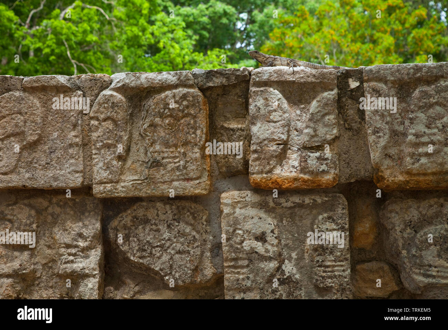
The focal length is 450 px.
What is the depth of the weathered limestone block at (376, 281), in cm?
286.1
